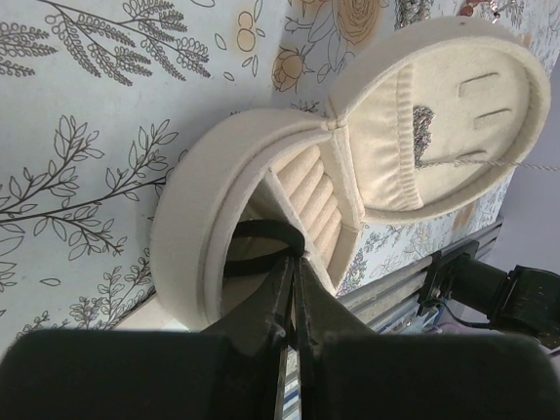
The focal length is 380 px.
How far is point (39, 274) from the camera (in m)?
0.112
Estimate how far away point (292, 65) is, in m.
0.162
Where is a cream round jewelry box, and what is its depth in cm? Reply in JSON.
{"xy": [338, 171], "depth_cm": 16.6}
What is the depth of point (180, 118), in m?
0.130
